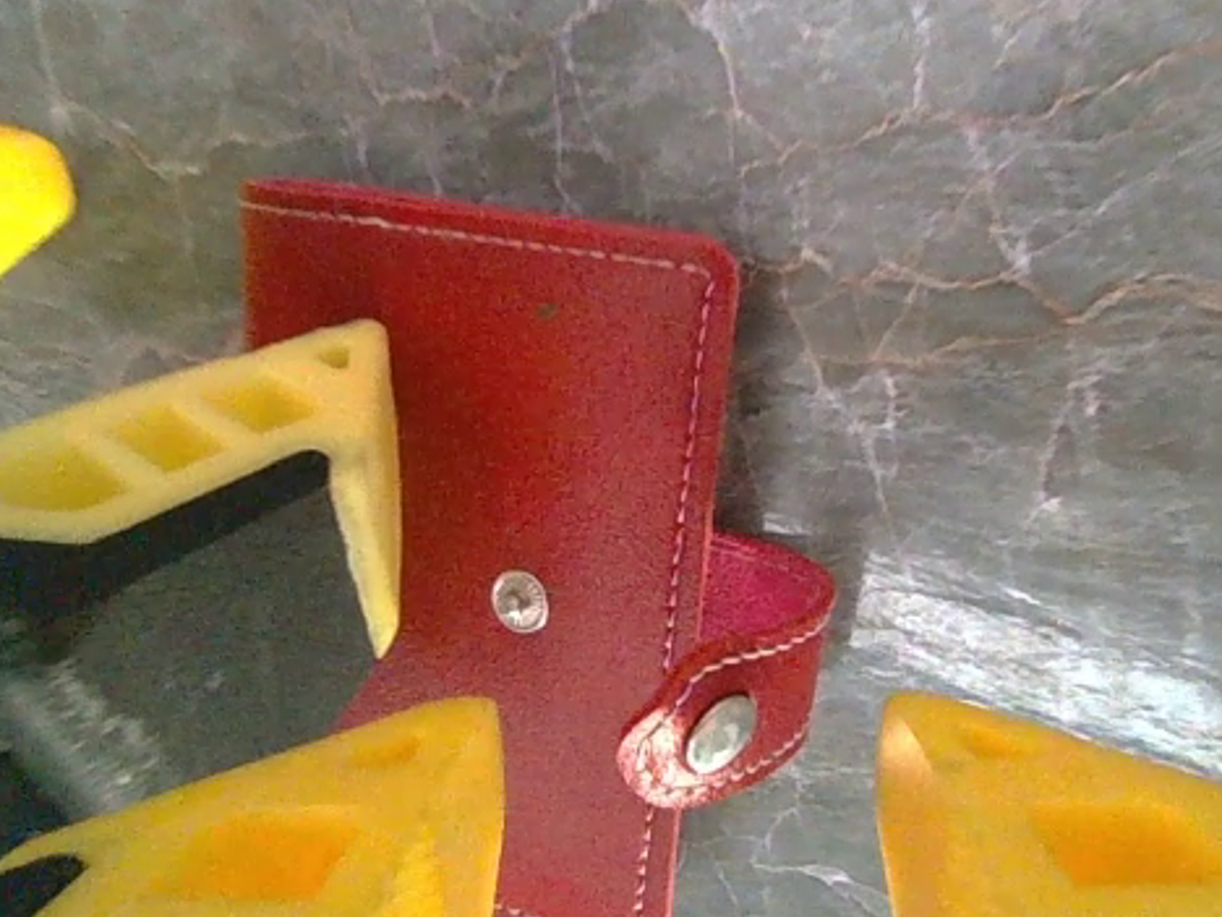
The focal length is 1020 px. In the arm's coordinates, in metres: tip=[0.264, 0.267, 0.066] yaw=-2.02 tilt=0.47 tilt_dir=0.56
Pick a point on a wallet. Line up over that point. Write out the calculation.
Wallet: at (641, 646)
Where the gripper would land: (832, 544)
Error right in the image ≈ -0.022 m
Error up in the image ≈ -0.012 m
Image right, in the arm's axes = (cos(yaw), sin(yaw)) = (cos(-2.02), sin(-2.02)) = (-0.434, -0.901)
Image up, in the arm's axes = (-sin(yaw), cos(yaw)) = (0.901, -0.434)
Move = error right × image right + error up × image up = -0.022 × (-0.434, -0.901) + (-0.012) × (0.901, -0.434) = (-0.001, 0.025) m
Goal = tip + move = (0.264, 0.267) + (-0.001, 0.025) = (0.263, 0.292) m
Length of the move = √((-0.001)² + 0.025²) = 0.025 m
Already lined up (within 0.02 m)? 0.025 ≥ 0.02, so no
